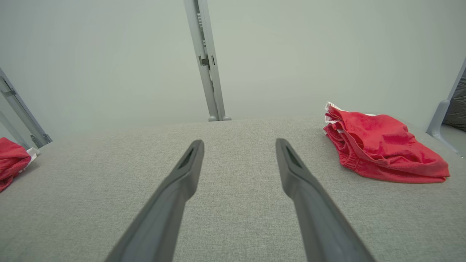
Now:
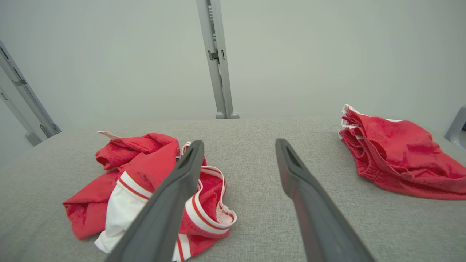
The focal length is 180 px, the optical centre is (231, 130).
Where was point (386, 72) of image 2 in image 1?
[367, 72]
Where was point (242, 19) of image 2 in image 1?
[230, 26]
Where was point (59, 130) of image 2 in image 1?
[50, 140]
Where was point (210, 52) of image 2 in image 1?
[201, 58]
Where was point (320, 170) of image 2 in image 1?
[307, 162]
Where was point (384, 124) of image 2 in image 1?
[363, 118]
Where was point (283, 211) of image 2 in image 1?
[274, 201]
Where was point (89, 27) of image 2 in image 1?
[80, 36]
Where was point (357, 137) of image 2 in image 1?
[339, 131]
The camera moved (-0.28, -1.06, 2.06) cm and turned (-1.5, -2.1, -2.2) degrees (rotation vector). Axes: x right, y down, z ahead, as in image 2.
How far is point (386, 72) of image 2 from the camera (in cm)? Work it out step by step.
Match in image 1: (367, 72)
Lens distortion: too large to triangulate
Depth by eye ≈ 61.6 cm
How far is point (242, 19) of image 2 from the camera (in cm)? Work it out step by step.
Match in image 1: (230, 26)
Lens distortion: small
Corrected for the turn = (230, 26) rotated by (1.5, 2.1, 2.2) degrees = (241, 20)
Shift in x = 241 − 242 = -1 px, too small to triangulate
Depth by eye ≈ 60.3 cm
